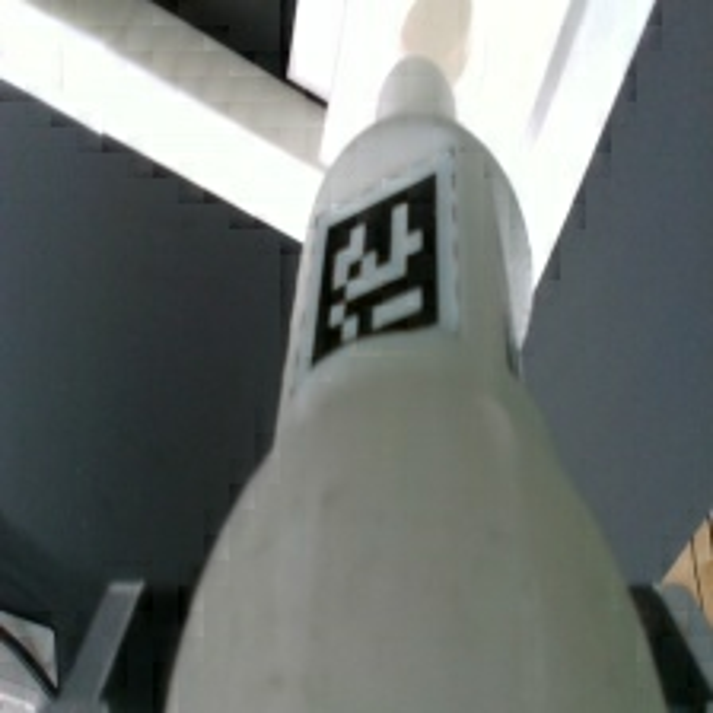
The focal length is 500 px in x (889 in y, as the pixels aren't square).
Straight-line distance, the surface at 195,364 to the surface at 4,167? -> 0.099 meters
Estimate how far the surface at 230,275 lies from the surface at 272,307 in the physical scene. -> 0.022 meters
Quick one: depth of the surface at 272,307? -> 0.255 meters
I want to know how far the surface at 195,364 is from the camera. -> 0.271 meters
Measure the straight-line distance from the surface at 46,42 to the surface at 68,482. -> 0.184 meters
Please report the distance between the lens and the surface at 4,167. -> 0.231 meters
